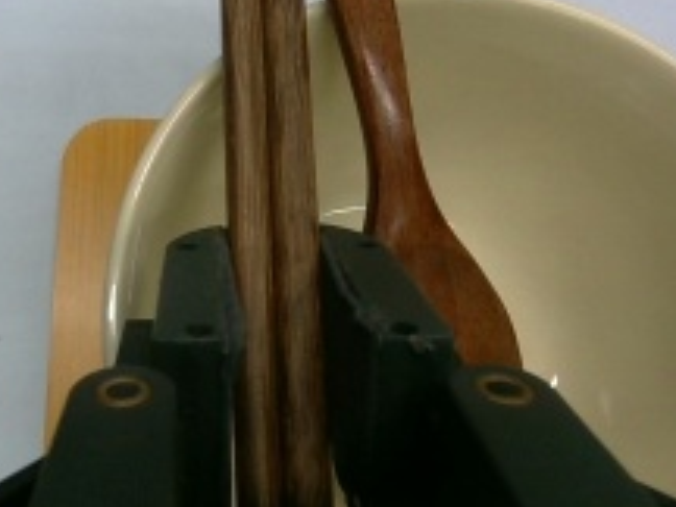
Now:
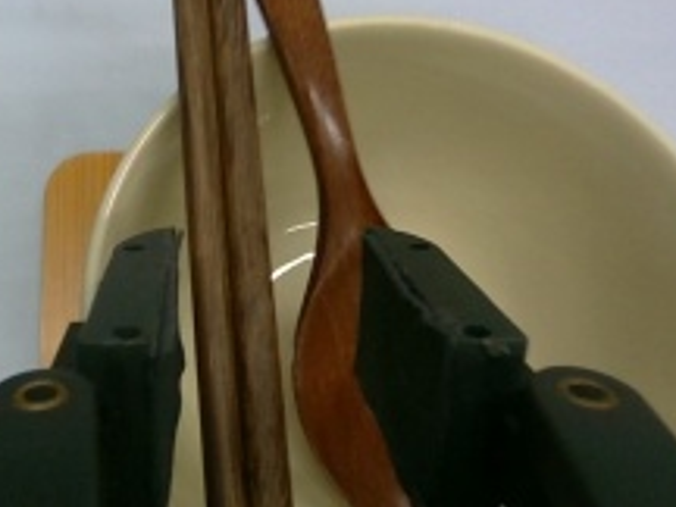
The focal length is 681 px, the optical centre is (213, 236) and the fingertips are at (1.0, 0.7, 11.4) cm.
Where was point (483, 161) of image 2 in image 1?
[548, 149]
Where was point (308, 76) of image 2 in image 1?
[368, 46]
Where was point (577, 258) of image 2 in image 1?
[646, 260]
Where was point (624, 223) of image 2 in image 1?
out of view
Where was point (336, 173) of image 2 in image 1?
[391, 157]
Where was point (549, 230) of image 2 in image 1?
[616, 228]
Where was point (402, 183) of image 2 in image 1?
[456, 167]
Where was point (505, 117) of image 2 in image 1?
[577, 102]
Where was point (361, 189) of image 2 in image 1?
[418, 176]
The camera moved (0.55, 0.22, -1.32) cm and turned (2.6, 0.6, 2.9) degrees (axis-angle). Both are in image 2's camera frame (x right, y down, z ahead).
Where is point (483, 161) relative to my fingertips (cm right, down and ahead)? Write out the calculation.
Same point in image 1: (548, 149)
Lens distortion: small
Corrected for the turn = (548, 149) rotated by (-2.6, -0.6, -2.9) degrees = (533, 164)
Parallax in x = 533 - 483 = 50 px
Pixels from centre = 533 - 213 = 320 px
Depth = (focal length · move right - pixels from centre · move ahead) / parallax = (681 · 0.55 - 320 · (-1.32)) / 50 = (374.55 - (-422.4)) / 50 = 796.95 / 50 = 15.9 cm
Right of the camera = (x - centre x) · depth / focal length = (483 - 213) · 15.9 / 681 = 6.3 cm
Down from the camera = (y - centre y) · depth / focal length = (161 - 236) · 15.9 / 681 = -1.8 cm
Offset = (right, down, depth) - fingertips = (6.3, -1.8, 15.9) - (1.0, 0.7, 11.4) = (5.3, -2.5, 4.5) cm
Is that point where the fingertips would close? no
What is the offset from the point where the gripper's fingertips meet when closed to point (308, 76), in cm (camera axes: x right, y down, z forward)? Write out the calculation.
Same point in image 1: (368, 46)
Lens distortion: small
Corrected for the turn = (368, 46) rotated by (-2.6, -0.6, -2.9) degrees = (350, 72)
Parallax in x = 350 - 308 = 42 px
Pixels from centre = 350 - 213 = 137 px
Depth = (focal length · move right - pixels from centre · move ahead) / parallax = (681 · 0.55 - 137 · (-1.32)) / 42 = (374.55 - (-180.84)) / 42 = 555.39 / 42 = 13.2 cm
Right of the camera = (x - centre x) · depth / focal length = (308 - 213) · 13.2 / 681 = 1.8 cm
Down from the camera = (y - centre y) · depth / focal length = (76 - 236) · 13.2 / 681 = -3.1 cm
Offset = (right, down, depth) - fingertips = (1.8, -3.1, 13.2) - (1.0, 0.7, 11.4) = (0.8, -3.8, 1.8) cm
Is that point where the fingertips would close? no
